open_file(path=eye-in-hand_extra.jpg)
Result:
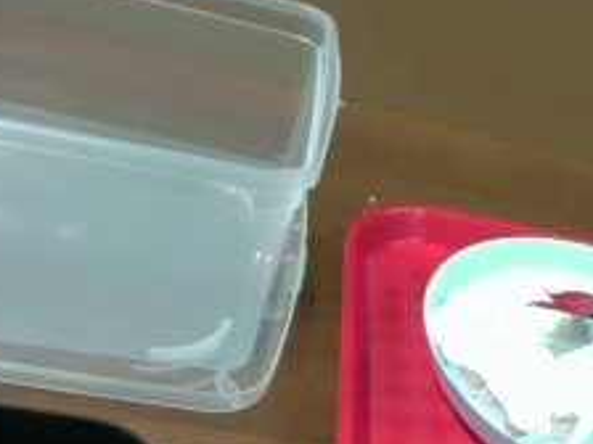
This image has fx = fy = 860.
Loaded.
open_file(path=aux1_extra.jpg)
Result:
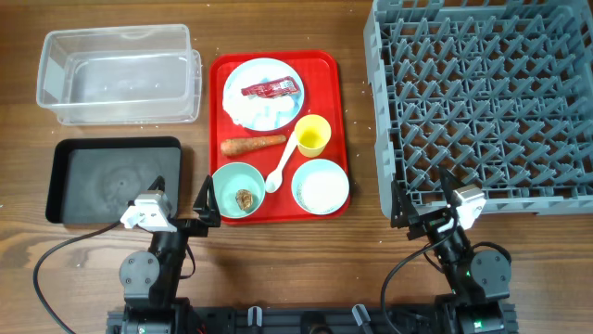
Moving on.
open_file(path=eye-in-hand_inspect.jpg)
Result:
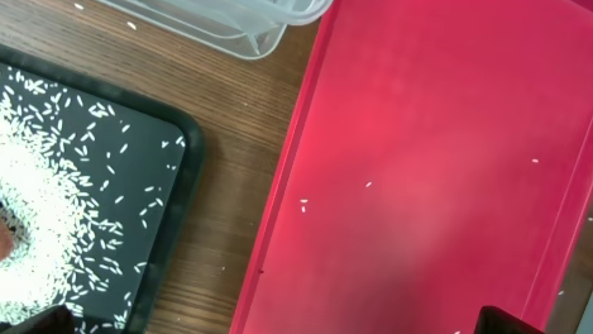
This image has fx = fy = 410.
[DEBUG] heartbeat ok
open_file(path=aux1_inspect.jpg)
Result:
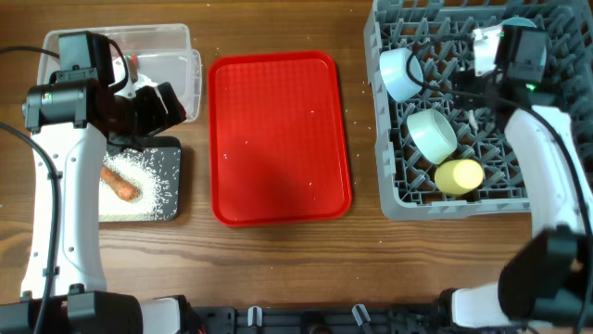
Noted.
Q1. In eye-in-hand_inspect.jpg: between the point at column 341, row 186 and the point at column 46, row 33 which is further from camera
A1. The point at column 341, row 186 is the farther one.

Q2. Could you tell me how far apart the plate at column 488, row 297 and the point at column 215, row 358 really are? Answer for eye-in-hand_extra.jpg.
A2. Roughly 5.7 inches in a straight line.

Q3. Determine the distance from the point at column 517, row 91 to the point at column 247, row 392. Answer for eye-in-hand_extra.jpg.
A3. Around 13.6 inches.

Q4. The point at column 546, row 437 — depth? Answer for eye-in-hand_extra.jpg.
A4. 13.4 inches, roughly.

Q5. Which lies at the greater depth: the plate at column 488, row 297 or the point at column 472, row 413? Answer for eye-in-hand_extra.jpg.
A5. the plate at column 488, row 297

